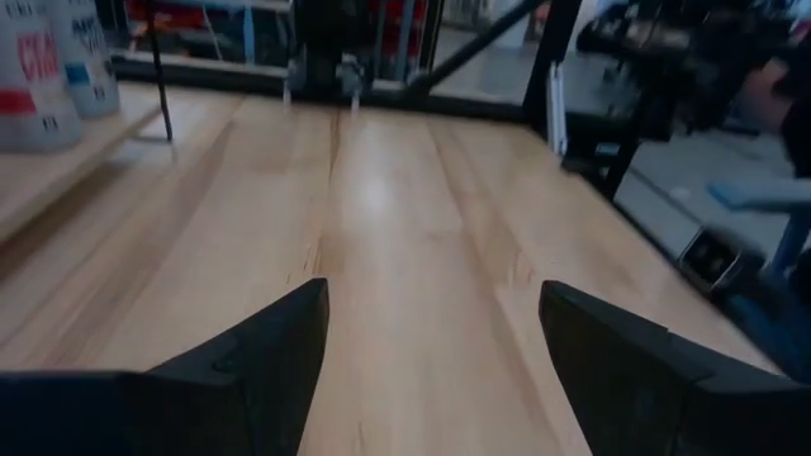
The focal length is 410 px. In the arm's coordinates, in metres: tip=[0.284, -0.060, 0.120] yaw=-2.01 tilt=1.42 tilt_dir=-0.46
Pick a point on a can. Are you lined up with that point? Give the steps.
Can: pixel (41, 124)
Going straight down, the gripper lands: below the picture
Offset right in the picture ≈ -0.281 m
Offset up in the picture ≈ 0.217 m
Picture right, in the arm's axes = (cos(yaw), sin(yaw)) = (cos(-2.01), sin(-2.01)) = (-0.425, -0.905)
Picture up, in the arm's axes = (-sin(yaw), cos(yaw)) = (0.905, -0.425)
Move = offset right × picture right + offset up × picture up = -0.281 × (-0.425, -0.905) + 0.217 × (0.905, -0.425) = (0.316, 0.162) m
Target = tip + move = (0.284, -0.060) + (0.316, 0.162) = (0.600, 0.102) m
Distance to move = √(0.316² + 0.162²) = 0.355 m
Lined up (within 0.02 m)? 0.355 ≥ 0.02, so no
